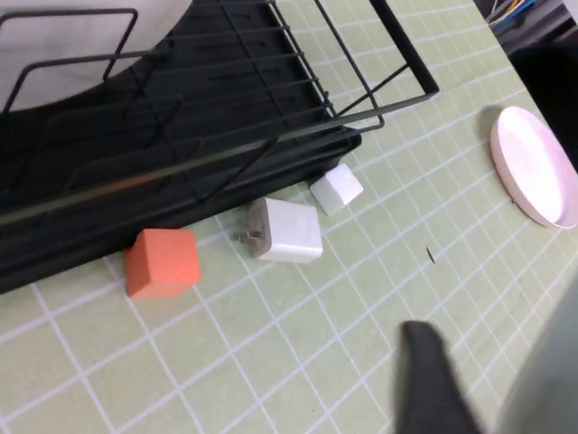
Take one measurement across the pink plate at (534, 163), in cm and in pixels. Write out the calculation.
Physical size ≈ 18.9 cm
Edges: (500, 112), (570, 228)
Apparent size = sqrt((570 - 500)^2 + (228 - 112)^2) = 135 px
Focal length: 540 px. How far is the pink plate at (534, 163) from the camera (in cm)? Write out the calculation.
Depth = focal length * physical size / apparent size = 540 * 18.9 / 135 = 75.6 cm
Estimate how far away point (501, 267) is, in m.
0.640
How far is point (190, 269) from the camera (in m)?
0.366
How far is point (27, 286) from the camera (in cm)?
34.0
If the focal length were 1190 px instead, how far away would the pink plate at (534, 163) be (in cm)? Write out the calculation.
Depth = focal length * physical size / apparent size = 1190 * 18.9 / 135 = 166.6 cm
